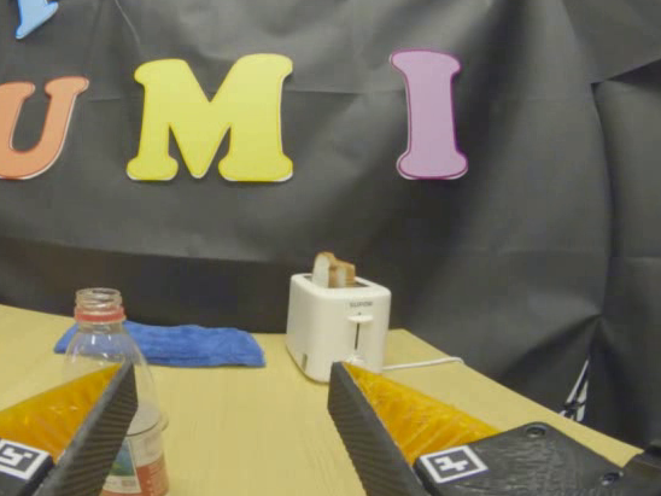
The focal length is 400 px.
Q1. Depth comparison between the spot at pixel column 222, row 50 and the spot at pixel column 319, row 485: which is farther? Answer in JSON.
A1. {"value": "spot at pixel column 222, row 50"}

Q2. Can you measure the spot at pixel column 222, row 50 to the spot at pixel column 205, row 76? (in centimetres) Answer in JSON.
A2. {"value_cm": 8.8}

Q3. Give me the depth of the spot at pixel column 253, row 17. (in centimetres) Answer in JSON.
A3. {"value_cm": 75.4}

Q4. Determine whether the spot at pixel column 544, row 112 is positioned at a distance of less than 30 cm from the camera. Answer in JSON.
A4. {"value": false}

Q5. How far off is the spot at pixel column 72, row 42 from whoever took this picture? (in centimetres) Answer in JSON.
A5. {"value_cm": 73.1}

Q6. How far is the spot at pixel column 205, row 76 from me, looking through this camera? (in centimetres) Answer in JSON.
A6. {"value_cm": 73.5}

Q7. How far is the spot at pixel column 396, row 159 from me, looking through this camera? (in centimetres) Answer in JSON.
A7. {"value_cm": 73.3}

